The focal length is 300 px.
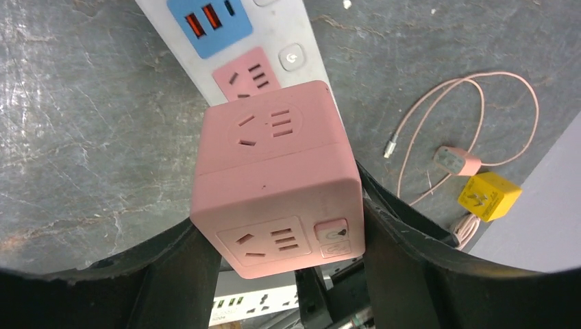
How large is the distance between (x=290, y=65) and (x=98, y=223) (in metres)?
0.186

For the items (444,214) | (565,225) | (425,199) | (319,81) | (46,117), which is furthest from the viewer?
(565,225)

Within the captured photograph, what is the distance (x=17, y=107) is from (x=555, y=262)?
2.928 ft

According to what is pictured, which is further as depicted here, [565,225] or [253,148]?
[565,225]

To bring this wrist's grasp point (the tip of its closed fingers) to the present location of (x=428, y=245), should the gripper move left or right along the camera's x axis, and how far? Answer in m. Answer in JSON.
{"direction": "right", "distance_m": 0.041}

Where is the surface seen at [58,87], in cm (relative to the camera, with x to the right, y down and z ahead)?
(-13.5, -4.5, 16.7)

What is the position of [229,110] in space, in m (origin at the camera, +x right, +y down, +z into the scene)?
(-0.029, -0.024, 0.130)

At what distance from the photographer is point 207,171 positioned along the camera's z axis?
108 mm

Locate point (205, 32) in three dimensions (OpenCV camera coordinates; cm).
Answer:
(-4.9, -7.2, 16.0)

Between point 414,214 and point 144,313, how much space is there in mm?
218

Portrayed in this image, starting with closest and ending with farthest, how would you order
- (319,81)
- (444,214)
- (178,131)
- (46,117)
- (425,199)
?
(319,81) < (46,117) < (178,131) < (425,199) < (444,214)

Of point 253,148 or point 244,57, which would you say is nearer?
point 253,148

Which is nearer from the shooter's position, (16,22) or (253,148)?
(253,148)

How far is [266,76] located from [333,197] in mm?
117

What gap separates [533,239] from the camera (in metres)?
0.665

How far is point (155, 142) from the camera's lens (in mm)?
212

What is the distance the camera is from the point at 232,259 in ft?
0.387

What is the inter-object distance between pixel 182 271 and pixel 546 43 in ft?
1.676

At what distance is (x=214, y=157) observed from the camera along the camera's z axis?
112 millimetres

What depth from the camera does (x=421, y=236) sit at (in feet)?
0.312

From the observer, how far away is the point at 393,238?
0.303ft

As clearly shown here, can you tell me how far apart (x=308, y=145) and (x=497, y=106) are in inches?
16.81

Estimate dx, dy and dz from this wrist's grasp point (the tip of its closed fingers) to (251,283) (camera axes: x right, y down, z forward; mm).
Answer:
(-46, 110, 173)

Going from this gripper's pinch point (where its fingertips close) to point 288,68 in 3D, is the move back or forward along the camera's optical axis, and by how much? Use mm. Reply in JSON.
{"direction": "forward", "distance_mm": 44}

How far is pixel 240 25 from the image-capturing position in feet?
0.543

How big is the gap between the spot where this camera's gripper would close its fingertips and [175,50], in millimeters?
103

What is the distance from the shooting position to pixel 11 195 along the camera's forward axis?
0.186 metres
